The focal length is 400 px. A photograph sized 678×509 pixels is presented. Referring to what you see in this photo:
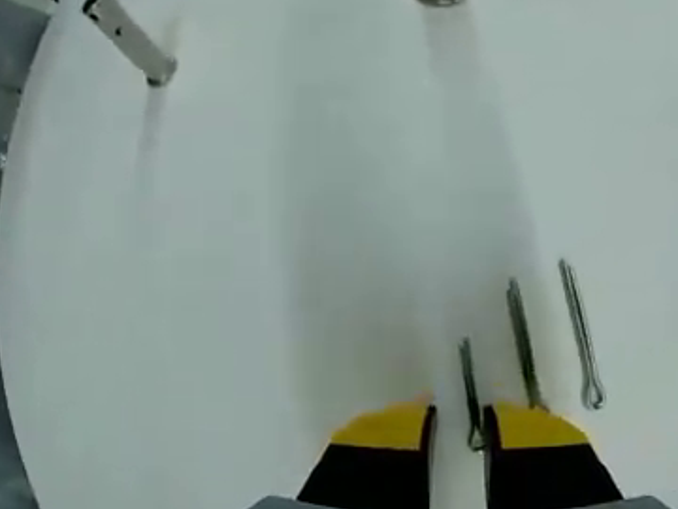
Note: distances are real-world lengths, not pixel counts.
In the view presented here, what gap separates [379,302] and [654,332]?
0.10 m

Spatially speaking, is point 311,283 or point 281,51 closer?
point 311,283

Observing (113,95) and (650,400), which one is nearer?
(650,400)

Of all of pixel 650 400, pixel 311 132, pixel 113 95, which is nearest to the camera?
pixel 650 400

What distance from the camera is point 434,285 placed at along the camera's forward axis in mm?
128

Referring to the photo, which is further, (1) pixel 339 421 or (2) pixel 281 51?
(2) pixel 281 51

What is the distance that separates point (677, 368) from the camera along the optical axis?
0.329 feet

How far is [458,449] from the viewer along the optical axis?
0.12 meters

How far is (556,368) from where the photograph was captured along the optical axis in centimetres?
11.3

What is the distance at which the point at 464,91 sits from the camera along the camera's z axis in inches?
5.35

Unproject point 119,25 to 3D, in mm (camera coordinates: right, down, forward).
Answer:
(-101, -91, 133)

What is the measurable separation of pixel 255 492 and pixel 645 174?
0.19 metres

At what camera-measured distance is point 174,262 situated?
0.15 meters

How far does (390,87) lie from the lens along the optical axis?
5.65 inches

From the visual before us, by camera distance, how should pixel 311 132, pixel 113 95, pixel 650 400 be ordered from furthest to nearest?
pixel 113 95 > pixel 311 132 > pixel 650 400

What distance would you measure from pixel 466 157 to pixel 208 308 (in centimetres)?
11.0

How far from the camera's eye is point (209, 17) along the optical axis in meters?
0.18

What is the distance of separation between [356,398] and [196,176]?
0.11m

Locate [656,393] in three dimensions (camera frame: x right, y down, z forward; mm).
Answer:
(106, 52, 101)

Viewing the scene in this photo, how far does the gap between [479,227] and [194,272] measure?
0.11 meters

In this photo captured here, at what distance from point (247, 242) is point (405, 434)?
3.47 inches

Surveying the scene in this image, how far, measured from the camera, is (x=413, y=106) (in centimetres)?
14.0

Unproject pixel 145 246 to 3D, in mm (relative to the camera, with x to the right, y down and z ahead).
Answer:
(-85, -2, 160)
